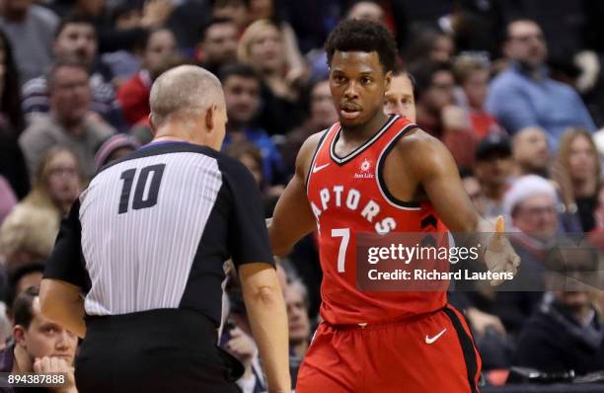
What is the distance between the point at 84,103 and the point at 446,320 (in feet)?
15.6

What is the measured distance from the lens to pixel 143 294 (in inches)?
173

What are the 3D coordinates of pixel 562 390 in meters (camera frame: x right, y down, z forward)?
(1.32, 0.98, 6.64)

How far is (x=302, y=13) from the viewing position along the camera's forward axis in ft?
44.4

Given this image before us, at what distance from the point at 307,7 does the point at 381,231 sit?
8.51 meters

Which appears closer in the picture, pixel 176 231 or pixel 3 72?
pixel 176 231

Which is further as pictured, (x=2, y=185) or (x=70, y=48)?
(x=70, y=48)

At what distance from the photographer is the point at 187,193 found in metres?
4.47

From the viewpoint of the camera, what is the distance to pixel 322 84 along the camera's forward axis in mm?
10242

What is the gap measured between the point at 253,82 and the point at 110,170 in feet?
17.6

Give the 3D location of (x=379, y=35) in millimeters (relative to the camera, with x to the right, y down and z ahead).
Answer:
(316, -659, 5352)

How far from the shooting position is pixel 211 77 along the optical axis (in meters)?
4.72

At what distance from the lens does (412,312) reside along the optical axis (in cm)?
525

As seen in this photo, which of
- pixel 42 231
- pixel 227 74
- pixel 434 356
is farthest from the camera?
pixel 227 74

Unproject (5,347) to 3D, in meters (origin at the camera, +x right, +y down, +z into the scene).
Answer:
(-1.42, 0.72, 6.28)

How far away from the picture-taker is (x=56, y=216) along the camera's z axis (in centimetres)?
836

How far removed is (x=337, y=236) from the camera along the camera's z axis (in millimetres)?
5324

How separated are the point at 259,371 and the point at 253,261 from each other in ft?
8.42

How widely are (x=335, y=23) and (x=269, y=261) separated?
9.26 metres

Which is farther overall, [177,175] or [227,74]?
[227,74]

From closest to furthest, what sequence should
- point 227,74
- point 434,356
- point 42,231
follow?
1. point 434,356
2. point 42,231
3. point 227,74

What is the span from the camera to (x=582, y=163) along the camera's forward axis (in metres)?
10.6

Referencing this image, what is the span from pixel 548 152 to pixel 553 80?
8.38 feet
